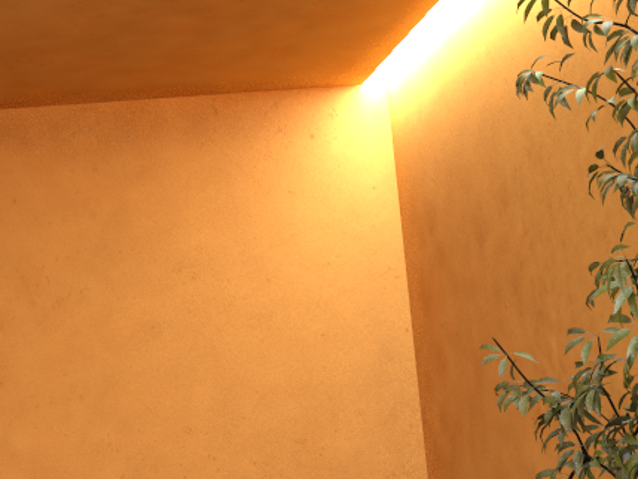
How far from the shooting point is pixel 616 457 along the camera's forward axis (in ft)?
11.3

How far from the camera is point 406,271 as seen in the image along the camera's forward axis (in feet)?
22.0

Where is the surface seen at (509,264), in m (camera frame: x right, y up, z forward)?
(0.74, -0.10, 5.30)

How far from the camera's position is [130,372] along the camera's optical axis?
20.8ft

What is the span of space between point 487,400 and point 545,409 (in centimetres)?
64

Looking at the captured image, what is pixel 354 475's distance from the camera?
6496 millimetres

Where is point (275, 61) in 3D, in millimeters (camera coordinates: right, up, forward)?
(-203, 810, 6159)

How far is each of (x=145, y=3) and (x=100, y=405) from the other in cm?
211

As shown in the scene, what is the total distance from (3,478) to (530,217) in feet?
9.20

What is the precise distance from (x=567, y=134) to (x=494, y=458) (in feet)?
5.17

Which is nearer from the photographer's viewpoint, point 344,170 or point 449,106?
point 449,106

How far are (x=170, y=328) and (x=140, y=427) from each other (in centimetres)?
51

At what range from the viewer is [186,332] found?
253 inches

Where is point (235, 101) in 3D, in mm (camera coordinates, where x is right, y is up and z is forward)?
(-418, 680, 6643)

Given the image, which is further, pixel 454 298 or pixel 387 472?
pixel 387 472

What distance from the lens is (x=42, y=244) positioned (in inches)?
250

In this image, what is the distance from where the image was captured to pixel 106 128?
6492 mm

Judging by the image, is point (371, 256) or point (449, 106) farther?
point (371, 256)

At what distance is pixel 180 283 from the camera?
645cm

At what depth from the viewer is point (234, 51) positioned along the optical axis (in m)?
5.90

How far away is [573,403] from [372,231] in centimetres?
306
